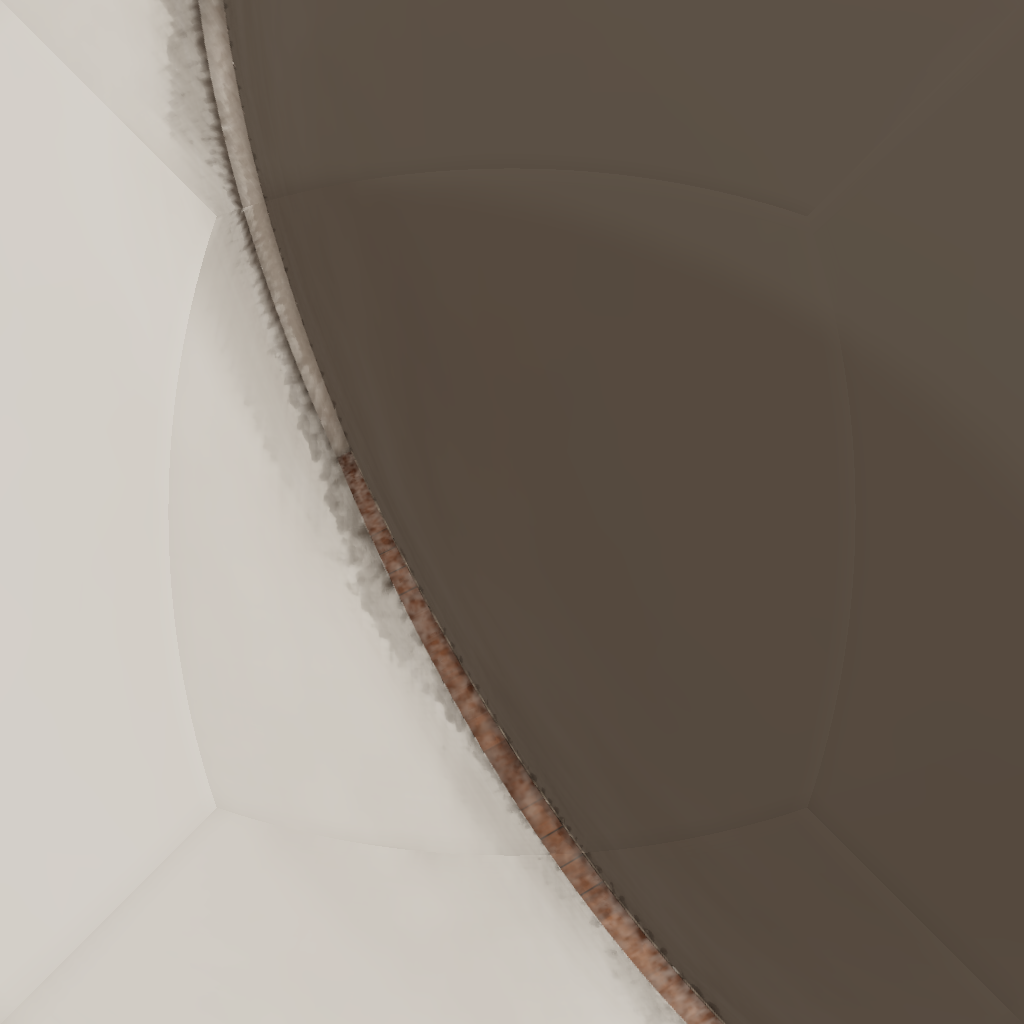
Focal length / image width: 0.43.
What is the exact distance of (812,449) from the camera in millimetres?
41

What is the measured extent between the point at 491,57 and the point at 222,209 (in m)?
0.780

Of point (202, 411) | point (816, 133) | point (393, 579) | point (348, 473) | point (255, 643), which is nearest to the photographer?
point (816, 133)

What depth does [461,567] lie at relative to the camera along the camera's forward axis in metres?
0.331

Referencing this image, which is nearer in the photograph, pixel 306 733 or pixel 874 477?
pixel 874 477

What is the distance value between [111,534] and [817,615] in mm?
129

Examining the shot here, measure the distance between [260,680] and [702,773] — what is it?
0.441 feet

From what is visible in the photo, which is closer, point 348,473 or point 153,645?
point 153,645

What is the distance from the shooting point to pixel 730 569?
62 millimetres

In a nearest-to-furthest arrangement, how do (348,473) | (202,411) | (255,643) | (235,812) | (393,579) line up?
1. (235,812)
2. (255,643)
3. (202,411)
4. (393,579)
5. (348,473)

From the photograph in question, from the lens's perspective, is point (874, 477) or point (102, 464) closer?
point (874, 477)

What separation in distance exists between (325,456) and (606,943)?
4.894ft

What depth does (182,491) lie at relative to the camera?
115 millimetres

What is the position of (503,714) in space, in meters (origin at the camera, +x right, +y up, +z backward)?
(-0.017, -0.402, -0.805)

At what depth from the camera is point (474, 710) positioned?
153.6 centimetres

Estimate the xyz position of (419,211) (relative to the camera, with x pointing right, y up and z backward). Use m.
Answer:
(-0.026, 0.086, -0.102)

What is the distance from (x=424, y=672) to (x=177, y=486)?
2.830ft

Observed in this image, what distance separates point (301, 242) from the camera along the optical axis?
443 millimetres

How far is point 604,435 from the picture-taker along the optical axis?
79 millimetres

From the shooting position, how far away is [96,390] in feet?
0.237

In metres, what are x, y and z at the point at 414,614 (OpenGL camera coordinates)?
(-0.419, -0.440, -1.812)

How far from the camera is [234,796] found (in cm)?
6.5
